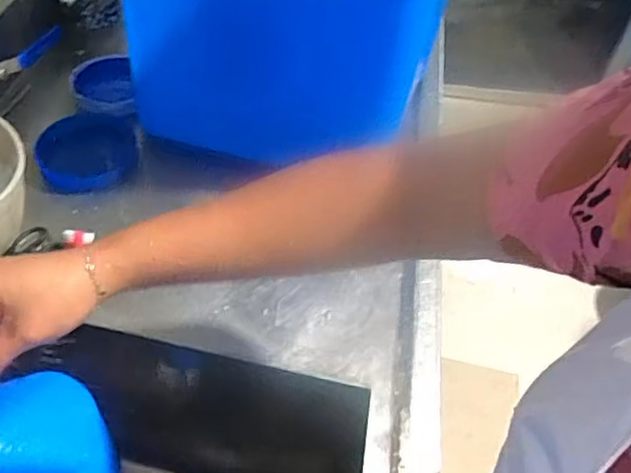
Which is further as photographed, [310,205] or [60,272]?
[310,205]

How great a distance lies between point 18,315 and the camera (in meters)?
0.348

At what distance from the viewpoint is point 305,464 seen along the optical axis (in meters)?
0.821

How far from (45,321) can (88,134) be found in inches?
16.33

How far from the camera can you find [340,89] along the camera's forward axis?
0.694 metres

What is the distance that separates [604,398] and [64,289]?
0.938 ft

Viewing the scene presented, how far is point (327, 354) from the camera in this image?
1.923ft

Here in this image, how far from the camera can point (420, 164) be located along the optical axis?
0.402 metres

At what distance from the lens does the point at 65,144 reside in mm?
685

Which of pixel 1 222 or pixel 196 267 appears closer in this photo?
pixel 196 267

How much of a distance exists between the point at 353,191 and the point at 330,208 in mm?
18

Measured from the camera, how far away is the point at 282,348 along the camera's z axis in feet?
1.916

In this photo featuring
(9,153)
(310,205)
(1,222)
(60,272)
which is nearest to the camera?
(60,272)

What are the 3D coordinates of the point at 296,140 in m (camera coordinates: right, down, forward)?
(-0.024, -0.116, 0.729)

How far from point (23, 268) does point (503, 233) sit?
28.7cm

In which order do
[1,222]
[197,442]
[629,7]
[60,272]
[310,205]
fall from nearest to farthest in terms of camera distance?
[60,272]
[310,205]
[1,222]
[197,442]
[629,7]

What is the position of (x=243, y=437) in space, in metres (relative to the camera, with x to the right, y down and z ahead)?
(-0.101, 0.276, 0.837)

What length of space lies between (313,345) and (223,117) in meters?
0.280

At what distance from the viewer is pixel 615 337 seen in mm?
297

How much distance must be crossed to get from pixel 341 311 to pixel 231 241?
0.247 metres

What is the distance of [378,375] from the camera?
0.575 metres

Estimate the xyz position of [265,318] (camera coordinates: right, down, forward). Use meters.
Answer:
(-0.051, 0.081, 0.604)

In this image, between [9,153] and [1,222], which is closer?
[1,222]
